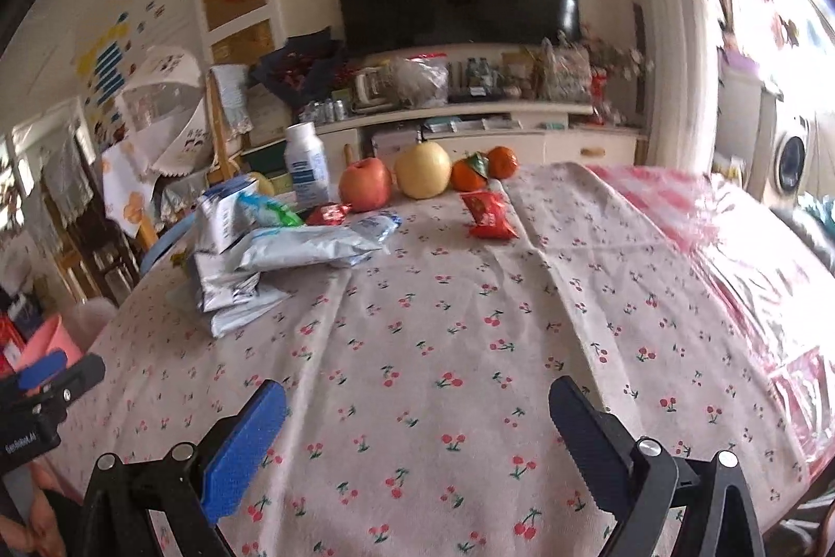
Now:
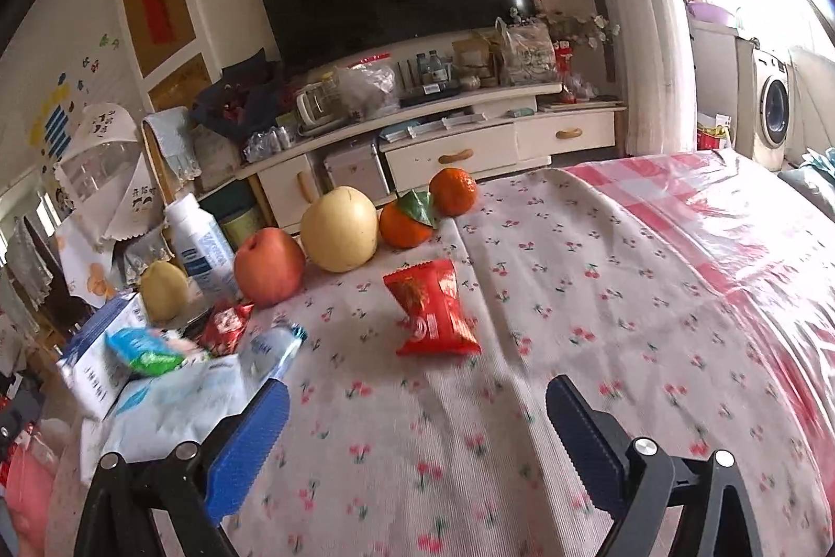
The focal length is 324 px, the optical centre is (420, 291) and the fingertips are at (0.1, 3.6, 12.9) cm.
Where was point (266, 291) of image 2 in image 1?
[365, 198]
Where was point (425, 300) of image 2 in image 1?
[488, 206]
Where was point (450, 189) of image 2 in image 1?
[500, 161]
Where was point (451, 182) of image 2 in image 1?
[502, 156]
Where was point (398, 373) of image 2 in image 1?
[466, 245]
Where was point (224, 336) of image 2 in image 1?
[328, 222]
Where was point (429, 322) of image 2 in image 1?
[491, 217]
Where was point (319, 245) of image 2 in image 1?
[410, 175]
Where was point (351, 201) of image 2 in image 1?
[436, 150]
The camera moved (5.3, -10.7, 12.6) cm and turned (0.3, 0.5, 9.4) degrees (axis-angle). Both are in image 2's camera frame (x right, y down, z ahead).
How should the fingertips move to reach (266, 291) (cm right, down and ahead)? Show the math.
In image 1: (365, 198)
Lens distortion: too large to triangulate
Depth ≈ 28.7 cm
Right of the camera ≈ -14.8 cm
Down from the camera ≈ 0.0 cm
From the fingertips = (right, down, depth) − fingertips = (-14.8, 0.0, 28.7) − (0.1, 3.6, 12.9) = (-14.9, -3.6, 15.8) cm
Would the fingertips close on that exact spot? no
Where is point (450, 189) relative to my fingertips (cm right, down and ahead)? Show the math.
In image 1: (500, 161)
Lens distortion: too large to triangulate
Depth ≈ 32.5 cm
Right of the camera ≈ 3.2 cm
Down from the camera ≈ -10.6 cm
From the fingertips = (right, down, depth) − fingertips = (3.2, -10.6, 32.5) − (0.1, 3.6, 12.9) = (3.1, -14.2, 19.6) cm
Would the fingertips close on that exact spot? no
